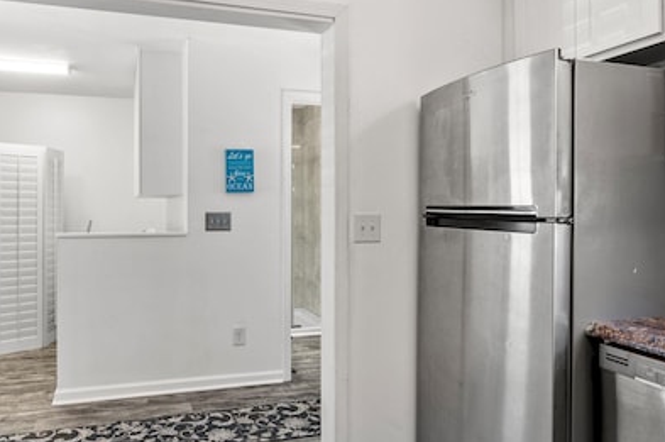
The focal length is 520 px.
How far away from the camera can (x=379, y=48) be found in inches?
92.7

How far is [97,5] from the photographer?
78.9 inches

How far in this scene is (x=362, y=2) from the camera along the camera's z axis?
233 cm

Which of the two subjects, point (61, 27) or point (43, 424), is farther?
point (61, 27)

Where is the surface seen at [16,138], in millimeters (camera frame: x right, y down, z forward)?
(-3337, -878, 5119)

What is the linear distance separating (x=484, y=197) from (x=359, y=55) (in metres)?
0.85

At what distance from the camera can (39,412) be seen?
3.02 m

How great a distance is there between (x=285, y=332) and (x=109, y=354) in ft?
4.18

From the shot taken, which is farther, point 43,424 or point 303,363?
point 303,363

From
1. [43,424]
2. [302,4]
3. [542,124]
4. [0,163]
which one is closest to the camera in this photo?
[542,124]

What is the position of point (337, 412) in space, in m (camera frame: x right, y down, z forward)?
(0.01, 0.83, 2.22)

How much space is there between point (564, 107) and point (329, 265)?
1.08 m

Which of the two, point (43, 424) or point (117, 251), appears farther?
point (117, 251)

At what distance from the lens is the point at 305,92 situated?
4049 millimetres

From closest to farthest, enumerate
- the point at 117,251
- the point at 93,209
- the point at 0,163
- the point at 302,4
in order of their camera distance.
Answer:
the point at 302,4 → the point at 117,251 → the point at 0,163 → the point at 93,209

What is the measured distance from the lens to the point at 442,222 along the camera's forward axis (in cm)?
220

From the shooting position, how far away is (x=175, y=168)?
12.4ft

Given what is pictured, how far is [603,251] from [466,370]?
636 millimetres

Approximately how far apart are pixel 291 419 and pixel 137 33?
2.80 m

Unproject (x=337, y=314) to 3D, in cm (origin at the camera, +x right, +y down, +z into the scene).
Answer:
(1, 40, 224)

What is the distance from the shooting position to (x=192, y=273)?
3.61 m

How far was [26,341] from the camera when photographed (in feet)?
14.4

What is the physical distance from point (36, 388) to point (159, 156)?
1.91m
